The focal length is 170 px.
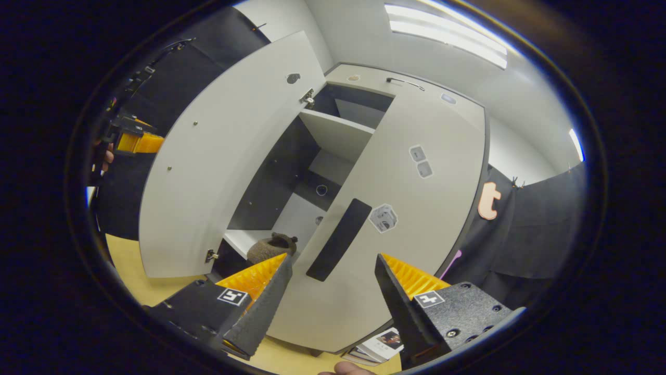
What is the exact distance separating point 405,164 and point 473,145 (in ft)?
0.643

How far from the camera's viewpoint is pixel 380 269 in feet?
0.425

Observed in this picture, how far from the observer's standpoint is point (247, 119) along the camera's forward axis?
11.24 inches

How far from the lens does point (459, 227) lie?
24.8 centimetres

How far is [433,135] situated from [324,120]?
11.20 inches

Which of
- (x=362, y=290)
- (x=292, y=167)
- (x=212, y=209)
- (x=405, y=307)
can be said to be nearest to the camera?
(x=405, y=307)

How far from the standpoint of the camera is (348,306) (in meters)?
0.253

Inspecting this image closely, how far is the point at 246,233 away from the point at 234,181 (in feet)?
0.716

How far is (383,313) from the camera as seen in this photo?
237 mm

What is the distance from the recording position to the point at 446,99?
12.30 inches

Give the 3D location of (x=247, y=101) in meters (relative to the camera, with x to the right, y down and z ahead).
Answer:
(-0.175, -0.206, 0.255)

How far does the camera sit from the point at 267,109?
12.41 inches

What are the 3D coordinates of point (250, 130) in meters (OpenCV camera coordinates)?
(-0.187, -0.152, 0.312)

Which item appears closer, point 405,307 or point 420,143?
point 405,307

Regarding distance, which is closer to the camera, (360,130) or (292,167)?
(360,130)

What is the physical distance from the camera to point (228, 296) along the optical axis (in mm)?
60

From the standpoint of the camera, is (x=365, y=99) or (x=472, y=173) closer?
(x=472, y=173)

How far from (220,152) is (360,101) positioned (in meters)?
0.454

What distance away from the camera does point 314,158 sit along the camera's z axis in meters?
0.679

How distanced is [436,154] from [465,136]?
0.384 ft

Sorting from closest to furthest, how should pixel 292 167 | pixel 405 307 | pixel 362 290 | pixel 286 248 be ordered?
pixel 405 307, pixel 362 290, pixel 286 248, pixel 292 167

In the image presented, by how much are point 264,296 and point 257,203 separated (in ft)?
1.495

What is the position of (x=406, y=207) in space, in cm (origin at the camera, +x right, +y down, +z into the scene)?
(12.6, 3.1, 27.5)
